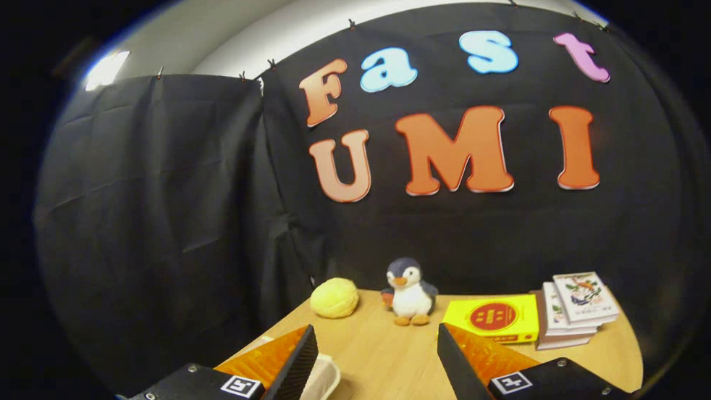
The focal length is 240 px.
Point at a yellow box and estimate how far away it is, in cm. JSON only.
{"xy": [493, 317], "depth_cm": 54.3}
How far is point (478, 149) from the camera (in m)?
0.68
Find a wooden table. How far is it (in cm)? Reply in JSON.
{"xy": [391, 356], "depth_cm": 54.3}
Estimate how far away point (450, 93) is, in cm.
64.9
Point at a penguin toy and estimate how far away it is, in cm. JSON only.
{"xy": [409, 292], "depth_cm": 67.4}
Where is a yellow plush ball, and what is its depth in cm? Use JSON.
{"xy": [334, 298], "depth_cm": 73.1}
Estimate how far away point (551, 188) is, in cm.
59.9
